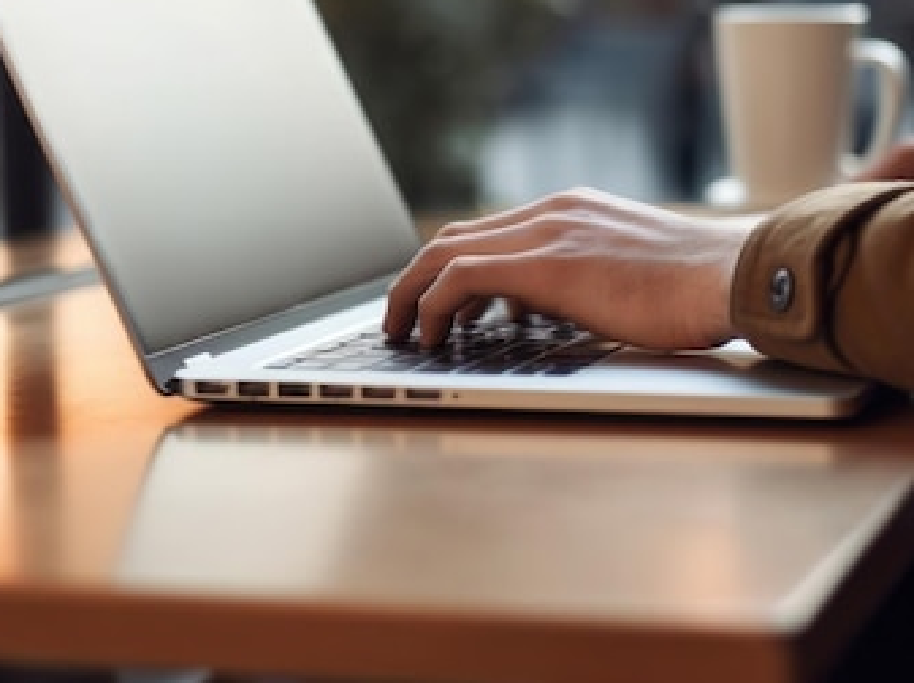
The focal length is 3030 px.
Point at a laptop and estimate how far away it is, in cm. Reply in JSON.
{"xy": [256, 169], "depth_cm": 112.6}
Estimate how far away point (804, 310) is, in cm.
93.9
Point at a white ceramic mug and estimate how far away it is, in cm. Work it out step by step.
Pixel: (798, 96)
Endpoints: (747, 207), (842, 4)
Apparent size = √((842 − 747)² + (207 − 4)²) = 224 px
True size ≈ 10.9 cm
Depth = focal length × true size / apparent size = 3030 × 10.9 / 224 = 147.4 cm
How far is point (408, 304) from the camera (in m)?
1.031
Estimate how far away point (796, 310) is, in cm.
94.2
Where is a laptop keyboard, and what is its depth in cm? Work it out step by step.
Pixel: (465, 350)
Endpoints: (272, 361), (619, 345)
Apparent size = √((619 − 272)² + (361 − 345)²) = 347 px
True size ≈ 11.7 cm
Depth = focal length × true size / apparent size = 3030 × 11.7 / 347 = 102.2 cm
